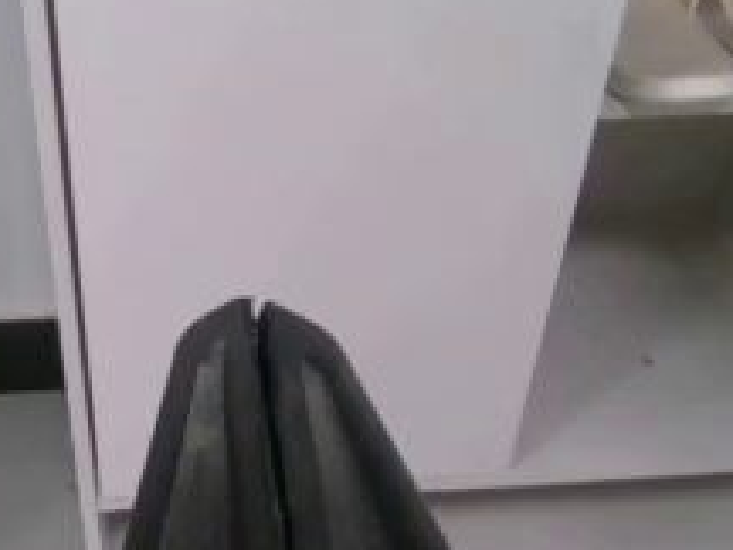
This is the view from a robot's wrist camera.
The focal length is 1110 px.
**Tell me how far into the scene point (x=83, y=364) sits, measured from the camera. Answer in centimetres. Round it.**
60 cm

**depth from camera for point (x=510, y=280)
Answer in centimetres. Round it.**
63 cm

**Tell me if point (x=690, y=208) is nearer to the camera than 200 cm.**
yes

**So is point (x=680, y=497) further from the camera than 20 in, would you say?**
yes

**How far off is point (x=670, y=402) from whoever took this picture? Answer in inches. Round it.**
31 in

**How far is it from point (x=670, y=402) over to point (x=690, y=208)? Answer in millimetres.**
223 mm

